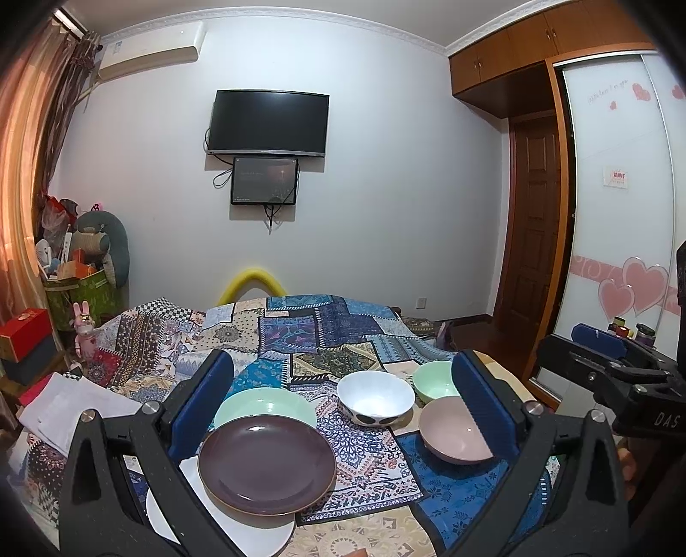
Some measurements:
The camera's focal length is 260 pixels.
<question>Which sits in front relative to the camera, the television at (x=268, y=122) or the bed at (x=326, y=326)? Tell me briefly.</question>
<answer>The bed is nearer.</answer>
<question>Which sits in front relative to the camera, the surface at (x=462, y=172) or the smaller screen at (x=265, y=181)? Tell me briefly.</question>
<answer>The smaller screen at (x=265, y=181) is nearer.</answer>
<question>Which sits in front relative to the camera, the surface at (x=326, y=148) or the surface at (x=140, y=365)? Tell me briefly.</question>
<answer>The surface at (x=140, y=365) is nearer.</answer>
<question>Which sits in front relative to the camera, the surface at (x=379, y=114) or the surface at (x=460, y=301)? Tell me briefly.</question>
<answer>The surface at (x=379, y=114) is nearer.</answer>
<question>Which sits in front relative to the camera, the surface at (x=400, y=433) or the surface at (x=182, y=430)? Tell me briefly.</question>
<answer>The surface at (x=182, y=430) is nearer.</answer>
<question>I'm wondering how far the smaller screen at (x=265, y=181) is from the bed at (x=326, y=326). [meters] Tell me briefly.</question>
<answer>Roughly 1.00m in a straight line.</answer>
